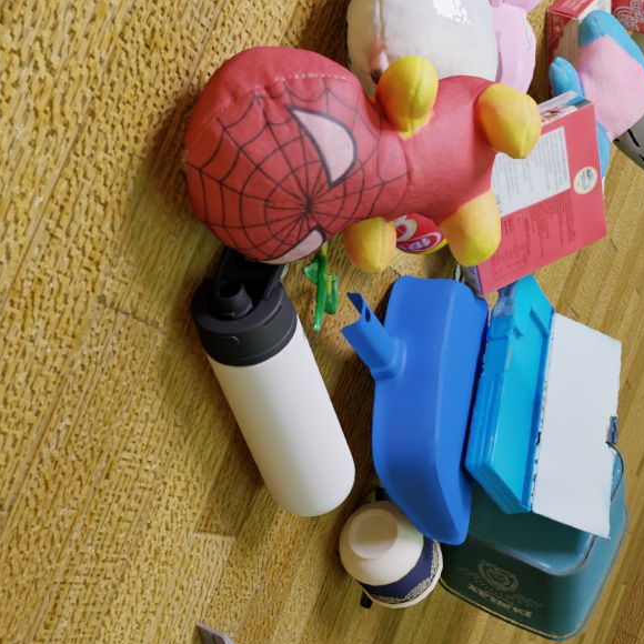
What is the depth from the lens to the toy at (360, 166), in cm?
61.2
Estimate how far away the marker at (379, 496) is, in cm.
104.8
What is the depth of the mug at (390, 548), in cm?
96.7
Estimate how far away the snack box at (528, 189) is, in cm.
92.8
